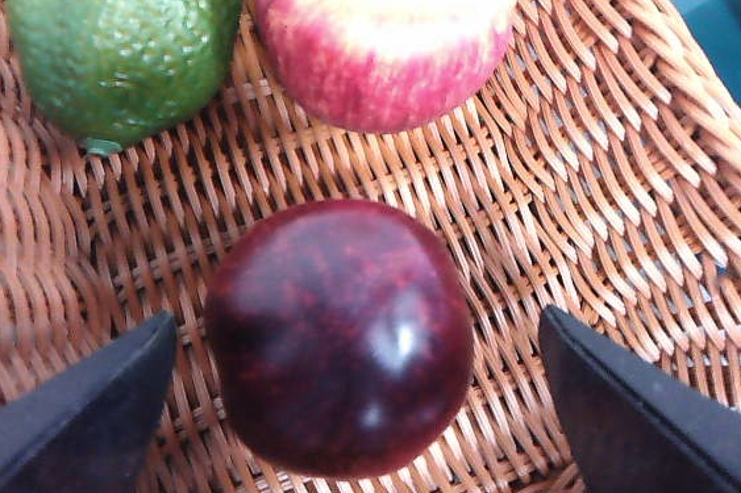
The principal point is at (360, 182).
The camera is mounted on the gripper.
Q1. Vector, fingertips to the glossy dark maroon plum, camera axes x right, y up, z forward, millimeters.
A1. (-5, 1, -13)

